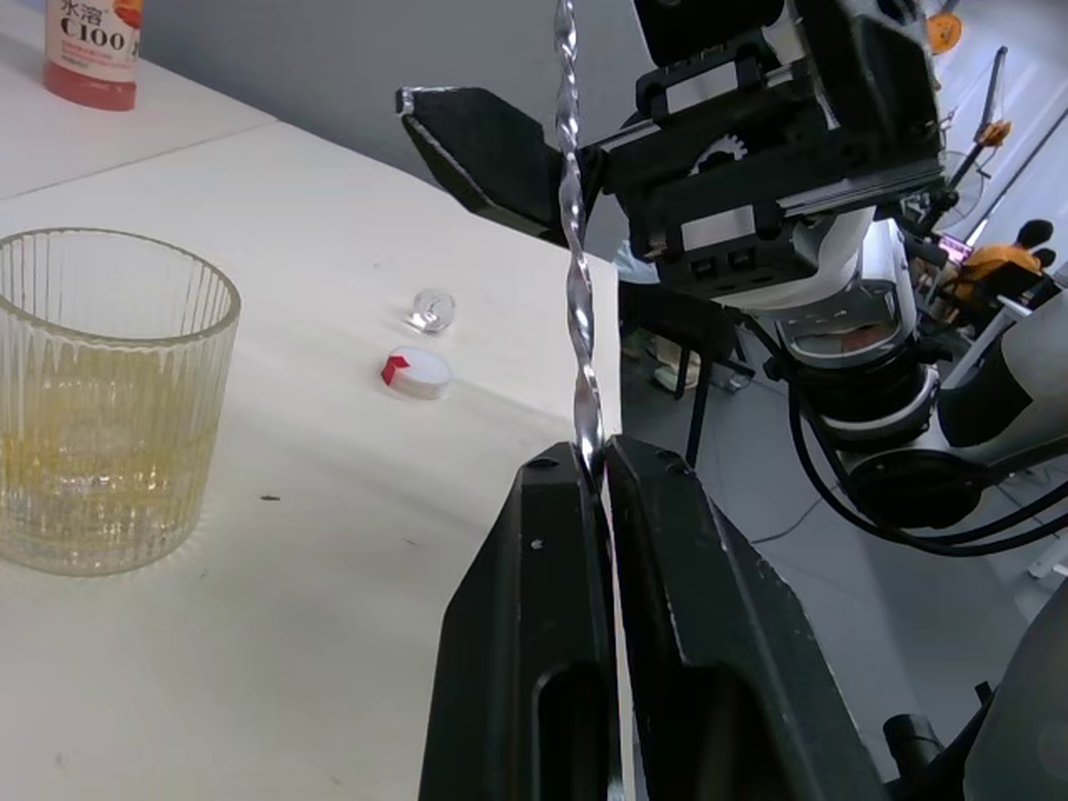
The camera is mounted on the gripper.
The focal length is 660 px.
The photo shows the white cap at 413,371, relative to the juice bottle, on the right.
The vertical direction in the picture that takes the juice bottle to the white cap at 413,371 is down.
